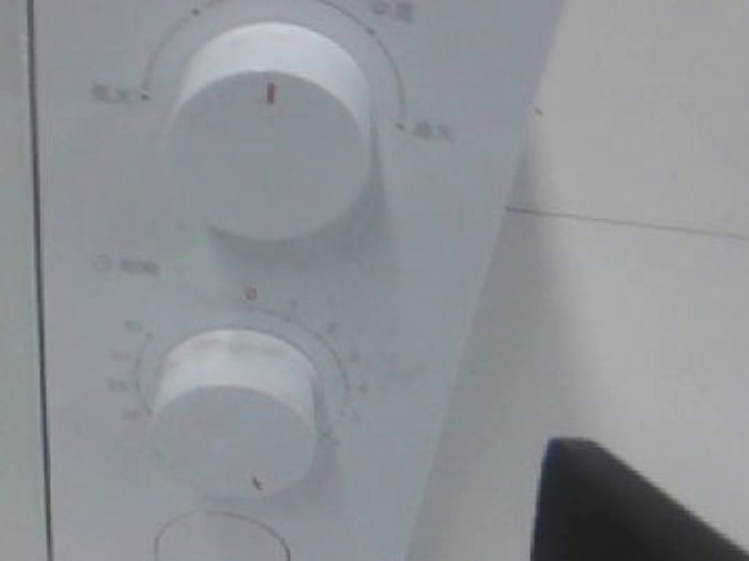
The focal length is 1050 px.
- How far should the hand move laterally to line up with the round button at pixel 270,120 in millimetres?
- 6 mm right
- Robot self-check: advance 200 mm in gripper direction; still short of the round button at pixel 270,120?
- nope
- Based on the wrist camera, what up or down move of the end effector aligns it with the round button at pixel 270,120 in millimetres?
- 26 mm up
